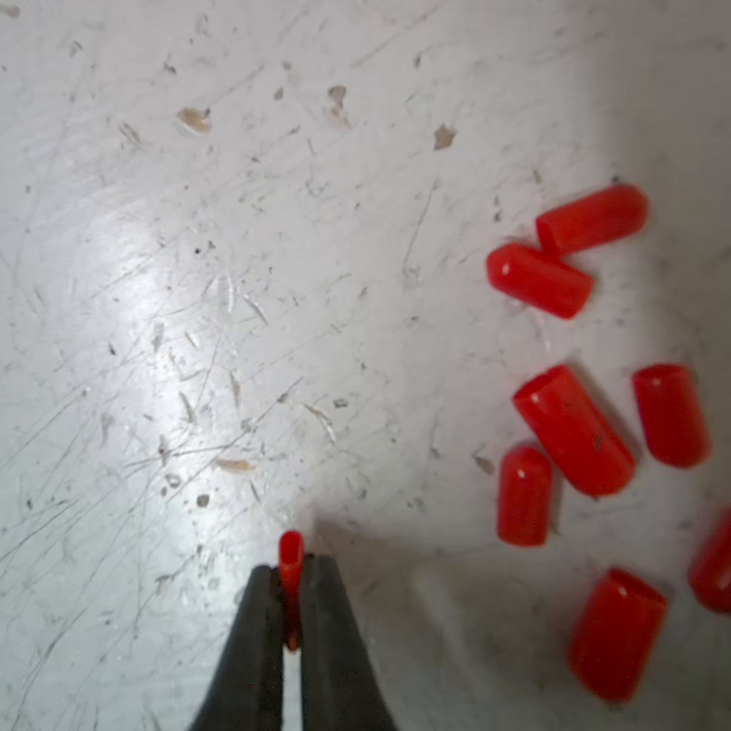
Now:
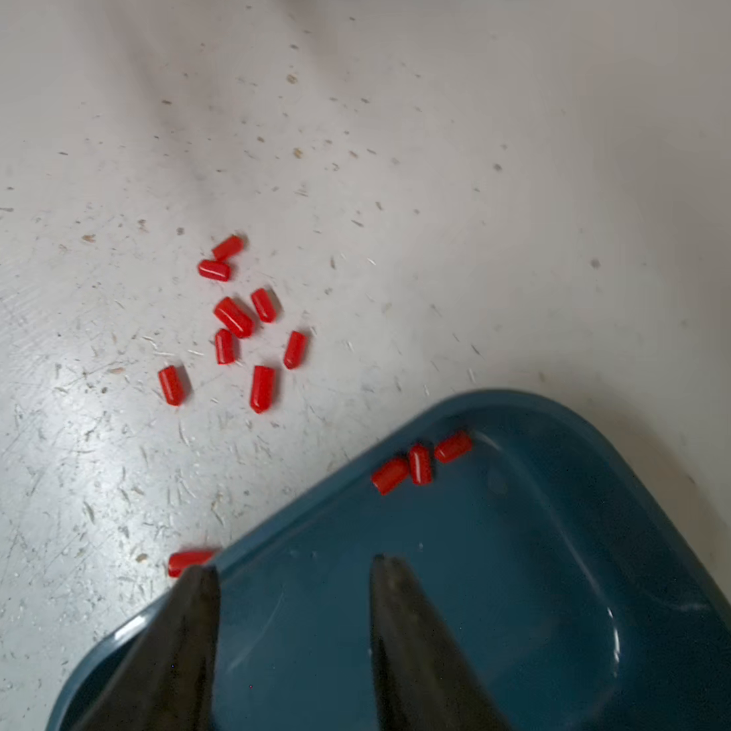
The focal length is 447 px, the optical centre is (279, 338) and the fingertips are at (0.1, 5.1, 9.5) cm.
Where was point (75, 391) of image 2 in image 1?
[142, 484]
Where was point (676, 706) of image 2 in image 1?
out of view
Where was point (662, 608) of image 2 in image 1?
out of view
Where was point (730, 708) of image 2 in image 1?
out of view
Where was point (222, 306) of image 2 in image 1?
[541, 386]
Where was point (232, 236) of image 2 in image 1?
[602, 188]
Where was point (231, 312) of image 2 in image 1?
[564, 409]
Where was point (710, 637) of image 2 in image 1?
out of view
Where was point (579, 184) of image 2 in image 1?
out of view
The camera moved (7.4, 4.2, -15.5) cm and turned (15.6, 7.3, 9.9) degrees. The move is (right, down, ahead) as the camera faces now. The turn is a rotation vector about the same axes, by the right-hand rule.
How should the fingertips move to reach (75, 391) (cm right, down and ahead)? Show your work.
Match in image 1: (142, 484)
Lens distortion: small
Without the rotation = (142, 484) rotated by (-15.6, -7.3, -9.9) degrees = (95, 681)
Disparity in y = 681 - 391 = 290 px
Pixels from centre = 681 - 338 = 343 px
Depth = (focal length * move down - pixels from centre * move ahead) / disparity = (447 * 4.2 - 343 * (-15.5)) / 290 = (1877.4 - (-5316.5)) / 290 = 7193.9 / 290 = 24.8 cm
Right of the camera ~ -11.3 cm
Down from the camera ~ 2.7 cm
Offset = (right, down, depth) - fingertips = (-11.3, 2.7, 24.8) - (0.1, 5.1, 9.5) = (-11.4, -2.4, 15.3) cm
Between the fingers? no
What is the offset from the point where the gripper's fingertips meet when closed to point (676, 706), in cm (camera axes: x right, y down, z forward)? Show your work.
Match in image 1: out of view, so can't triangulate
Depth by eye ~ 18.7 cm
Right of the camera ~ 16.6 cm
Down from the camera ~ 14.4 cm
Offset = (right, down, depth) - fingertips = (16.6, 14.4, 18.7) - (0.1, 5.1, 9.5) = (16.5, 9.3, 9.2) cm
Between the fingers? no
